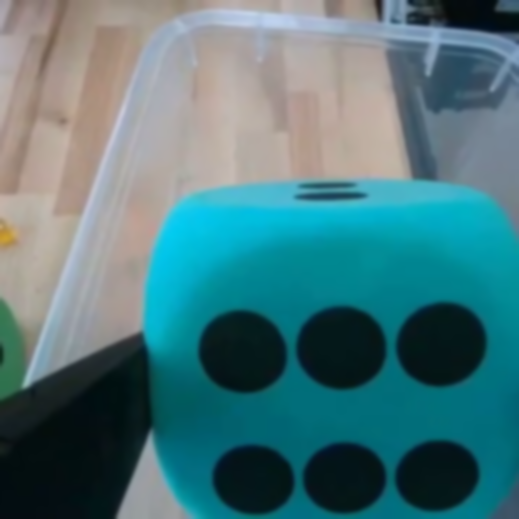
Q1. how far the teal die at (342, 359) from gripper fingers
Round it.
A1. 2 cm

